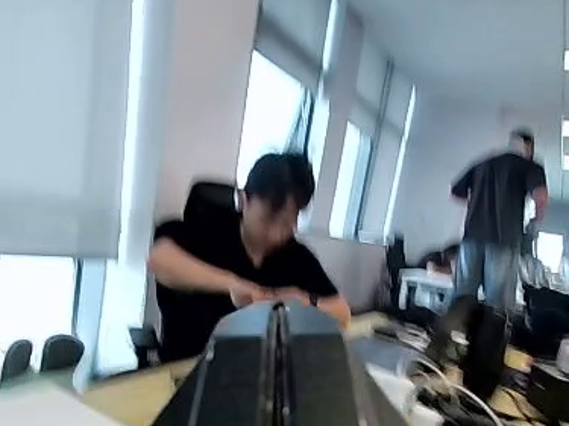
What's the camera's distance to the spot at pixel (474, 346)? No need to be exact. Use a full sentence.
Answer: The spot at pixel (474, 346) is at a depth of 1.03m.
Compare the depth of the spot at pixel (240, 344) and the spot at pixel (249, 213); which is closer to the camera? Use a full sentence.
Answer: In the depth comparison of the spot at pixel (240, 344) and the spot at pixel (249, 213), the closer one is the spot at pixel (240, 344).
Could you estimate how far the spot at pixel (487, 326) is from the camera? No need to be exact. Use a full sentence.
Answer: From the lens, the spot at pixel (487, 326) is about 1.02m away.
Work out how far the spot at pixel (255, 346) is from the camera's viewpoint. No need to be exact. Use a full sentence.
Answer: From the lens, the spot at pixel (255, 346) is about 0.07m away.
Compute the norm of the vector from the spot at pixel (240, 344) to the spot at pixel (249, 213). No need to be exact. Use a full sentence.
Answer: The segment joining the spot at pixel (240, 344) and the spot at pixel (249, 213) has a length of 1.14m.
Estimate the real-world distance between the spot at pixel (255, 346) and the spot at pixel (487, 326). No need to be exact. Use a full sentence.
Answer: The spot at pixel (487, 326) lies at a distance from the spot at pixel (255, 346) of about 1.08m.
